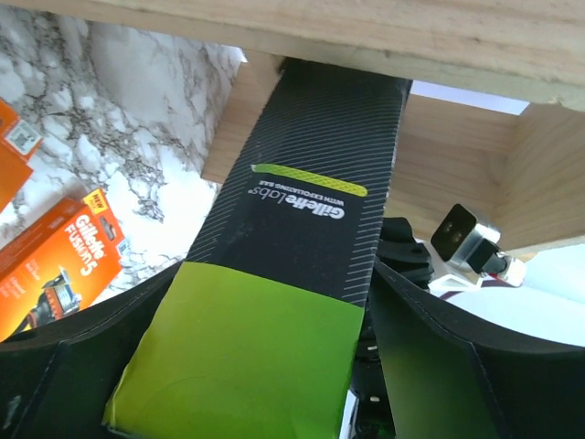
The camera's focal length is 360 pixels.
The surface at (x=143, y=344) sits 94 mm from the camera.
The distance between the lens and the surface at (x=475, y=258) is 255 mm.
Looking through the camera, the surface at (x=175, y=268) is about 132 mm away.
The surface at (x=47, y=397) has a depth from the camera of 63 mm.
